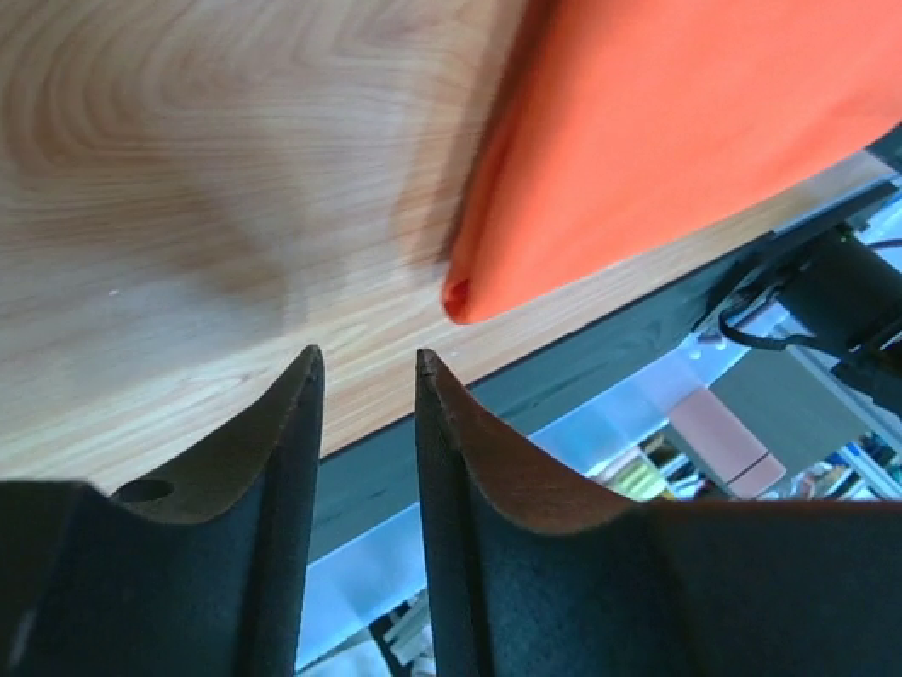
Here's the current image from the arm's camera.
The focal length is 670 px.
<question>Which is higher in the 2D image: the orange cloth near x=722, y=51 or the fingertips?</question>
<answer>the orange cloth near x=722, y=51</answer>
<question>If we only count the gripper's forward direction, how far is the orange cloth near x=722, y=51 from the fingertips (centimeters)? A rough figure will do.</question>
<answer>6 cm</answer>
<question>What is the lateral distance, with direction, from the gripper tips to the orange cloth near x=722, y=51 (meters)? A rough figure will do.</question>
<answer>0.08 m right</answer>
